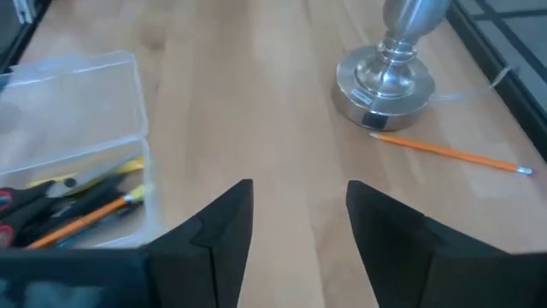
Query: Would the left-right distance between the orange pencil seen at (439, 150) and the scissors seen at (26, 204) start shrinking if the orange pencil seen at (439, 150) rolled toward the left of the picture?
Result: yes
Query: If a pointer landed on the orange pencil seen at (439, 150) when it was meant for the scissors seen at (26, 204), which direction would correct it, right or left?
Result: left
